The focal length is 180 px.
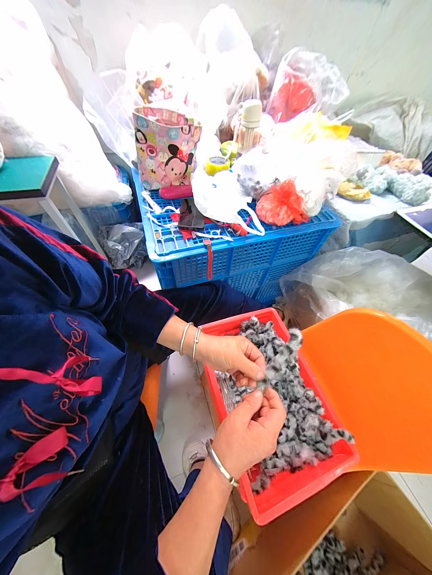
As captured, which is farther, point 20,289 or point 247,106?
point 247,106

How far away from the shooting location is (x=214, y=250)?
1.746ft

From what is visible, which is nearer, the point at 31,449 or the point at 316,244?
the point at 31,449

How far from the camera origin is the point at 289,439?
0.40m

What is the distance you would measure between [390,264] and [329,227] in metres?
0.28

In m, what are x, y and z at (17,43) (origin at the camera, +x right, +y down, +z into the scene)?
(-0.650, -0.800, 0.598)

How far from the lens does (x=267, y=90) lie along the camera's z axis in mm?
910

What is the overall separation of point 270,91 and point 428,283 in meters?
1.14

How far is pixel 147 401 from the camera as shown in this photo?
0.51m

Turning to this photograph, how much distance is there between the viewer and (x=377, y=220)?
26.13 inches

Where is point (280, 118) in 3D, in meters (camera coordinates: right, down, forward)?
(0.305, -0.803, 0.865)

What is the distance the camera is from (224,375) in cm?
46.4

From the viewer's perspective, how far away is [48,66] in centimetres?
67.2

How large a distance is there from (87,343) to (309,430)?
0.46m

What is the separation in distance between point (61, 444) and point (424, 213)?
106.3cm

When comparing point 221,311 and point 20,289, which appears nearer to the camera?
point 20,289

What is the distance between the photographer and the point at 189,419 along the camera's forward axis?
71.0cm

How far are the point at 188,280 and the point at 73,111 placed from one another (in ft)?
2.82

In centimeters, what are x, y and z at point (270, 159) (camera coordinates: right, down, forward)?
(15.6, -37.0, 52.5)

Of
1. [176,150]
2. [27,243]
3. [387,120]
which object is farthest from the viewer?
[387,120]

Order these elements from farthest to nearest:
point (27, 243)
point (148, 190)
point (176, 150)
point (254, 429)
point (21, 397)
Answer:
1. point (148, 190)
2. point (176, 150)
3. point (254, 429)
4. point (27, 243)
5. point (21, 397)

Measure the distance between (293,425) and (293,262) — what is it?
55.6cm

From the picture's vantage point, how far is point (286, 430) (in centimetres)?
40.4
